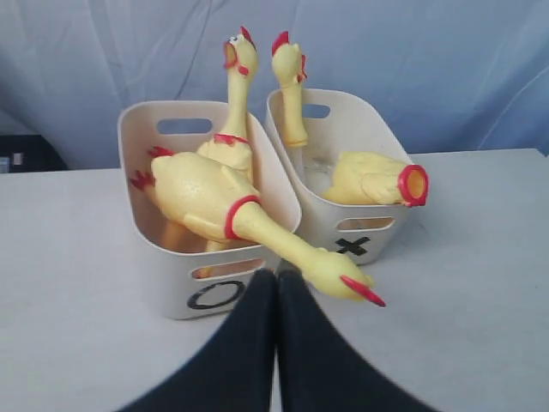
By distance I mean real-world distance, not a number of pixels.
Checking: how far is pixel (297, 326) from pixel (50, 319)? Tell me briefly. ~0.474 meters
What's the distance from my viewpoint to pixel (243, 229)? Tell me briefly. It's 0.414 meters away.
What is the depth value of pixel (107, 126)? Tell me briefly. Close to 0.782 meters.
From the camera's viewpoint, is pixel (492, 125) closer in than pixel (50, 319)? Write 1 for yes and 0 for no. 0
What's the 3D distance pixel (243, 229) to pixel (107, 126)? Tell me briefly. Just about 0.485 meters.
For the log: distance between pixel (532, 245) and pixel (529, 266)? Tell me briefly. That's roughly 0.056 meters.
